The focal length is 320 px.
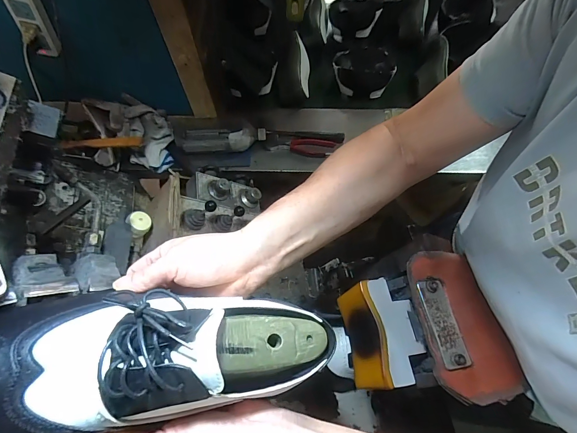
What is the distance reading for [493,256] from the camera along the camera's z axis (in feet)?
1.046

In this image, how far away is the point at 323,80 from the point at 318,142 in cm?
27.6

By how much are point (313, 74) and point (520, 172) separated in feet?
2.843

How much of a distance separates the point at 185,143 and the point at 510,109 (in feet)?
2.377

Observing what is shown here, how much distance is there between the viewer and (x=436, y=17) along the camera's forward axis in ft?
4.056

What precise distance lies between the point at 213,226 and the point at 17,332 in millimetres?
436

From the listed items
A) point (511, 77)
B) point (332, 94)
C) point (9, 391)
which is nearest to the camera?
point (9, 391)

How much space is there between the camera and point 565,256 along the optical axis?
0.235 metres

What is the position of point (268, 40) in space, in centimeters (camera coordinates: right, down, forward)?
(-6.6, -57.2, 104.0)

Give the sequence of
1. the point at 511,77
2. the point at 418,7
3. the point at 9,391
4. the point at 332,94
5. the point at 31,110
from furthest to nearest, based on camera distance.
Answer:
the point at 418,7 > the point at 332,94 > the point at 31,110 > the point at 511,77 > the point at 9,391

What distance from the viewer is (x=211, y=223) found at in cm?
65.2

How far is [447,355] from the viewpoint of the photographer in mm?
306

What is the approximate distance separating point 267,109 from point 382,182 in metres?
0.690

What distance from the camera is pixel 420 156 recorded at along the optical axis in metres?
0.355

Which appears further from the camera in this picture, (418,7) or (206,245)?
(418,7)

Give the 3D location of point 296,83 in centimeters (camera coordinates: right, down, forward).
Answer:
(2.4, -41.3, 99.3)

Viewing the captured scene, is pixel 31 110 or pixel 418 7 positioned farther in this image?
pixel 418 7

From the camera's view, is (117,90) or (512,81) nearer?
(512,81)

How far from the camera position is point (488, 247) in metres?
0.330

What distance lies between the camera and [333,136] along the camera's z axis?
88.4 centimetres

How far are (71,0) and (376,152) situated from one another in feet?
2.004

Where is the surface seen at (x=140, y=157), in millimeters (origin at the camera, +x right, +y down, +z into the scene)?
(-384, -153, 836)

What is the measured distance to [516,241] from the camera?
28.3 centimetres
